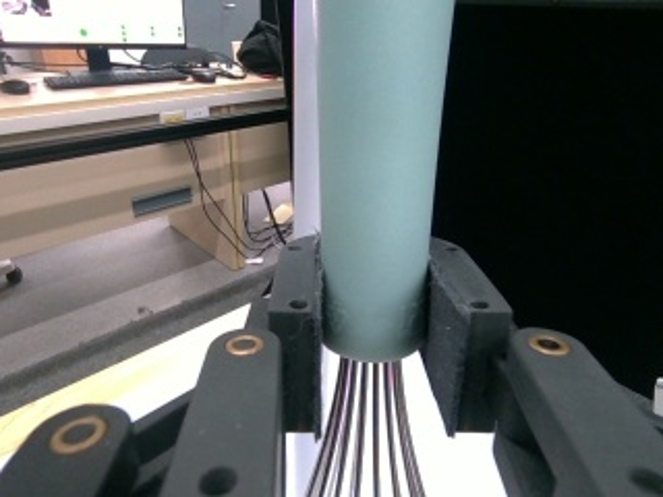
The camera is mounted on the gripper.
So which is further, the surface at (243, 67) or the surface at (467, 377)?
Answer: the surface at (243, 67)
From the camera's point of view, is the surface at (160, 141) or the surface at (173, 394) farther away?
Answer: the surface at (160, 141)
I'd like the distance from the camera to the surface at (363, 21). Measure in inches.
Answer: 2.9 inches
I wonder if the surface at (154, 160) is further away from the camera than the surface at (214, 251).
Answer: no
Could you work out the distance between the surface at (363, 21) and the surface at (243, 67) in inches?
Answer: 73.3 inches
